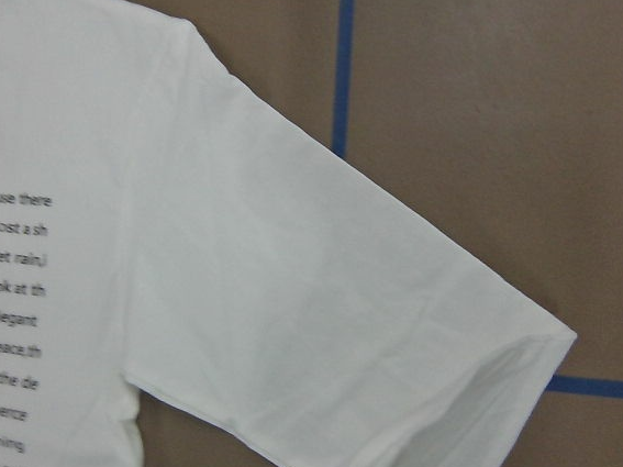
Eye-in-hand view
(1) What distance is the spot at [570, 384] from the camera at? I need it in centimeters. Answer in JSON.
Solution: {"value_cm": 30.2}
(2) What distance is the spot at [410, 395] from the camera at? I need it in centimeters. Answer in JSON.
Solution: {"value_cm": 31.5}
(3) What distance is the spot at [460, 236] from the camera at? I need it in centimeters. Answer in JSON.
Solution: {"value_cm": 32.2}
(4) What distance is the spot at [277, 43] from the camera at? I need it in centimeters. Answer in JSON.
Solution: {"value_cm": 36.0}
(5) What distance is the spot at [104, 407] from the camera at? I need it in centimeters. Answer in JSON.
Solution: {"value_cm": 35.5}
